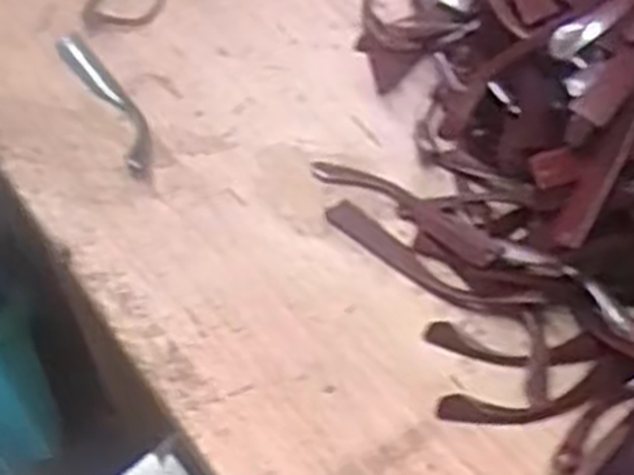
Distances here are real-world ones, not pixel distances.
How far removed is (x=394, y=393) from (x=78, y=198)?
241 mm

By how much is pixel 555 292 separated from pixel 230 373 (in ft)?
0.614

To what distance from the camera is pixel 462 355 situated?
0.530 metres

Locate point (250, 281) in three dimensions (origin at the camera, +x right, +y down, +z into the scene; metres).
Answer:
(-0.038, 0.028, 0.569)

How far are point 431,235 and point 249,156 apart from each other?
134 mm

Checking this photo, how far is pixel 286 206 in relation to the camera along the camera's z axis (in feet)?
1.989

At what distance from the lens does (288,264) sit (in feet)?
1.894

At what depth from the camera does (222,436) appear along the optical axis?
0.501m

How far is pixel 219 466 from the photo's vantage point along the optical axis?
49.2 centimetres

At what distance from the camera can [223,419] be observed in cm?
50.8

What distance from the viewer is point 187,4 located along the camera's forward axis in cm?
74.2

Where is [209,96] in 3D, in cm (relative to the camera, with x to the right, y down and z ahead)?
(-7.1, -9.2, 67.3)

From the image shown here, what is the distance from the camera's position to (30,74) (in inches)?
27.53

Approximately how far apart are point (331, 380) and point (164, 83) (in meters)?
0.263

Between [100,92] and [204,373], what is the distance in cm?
24.2

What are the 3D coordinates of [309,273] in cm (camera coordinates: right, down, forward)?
(-0.4, 2.3, 57.3)

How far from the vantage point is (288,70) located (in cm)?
69.1
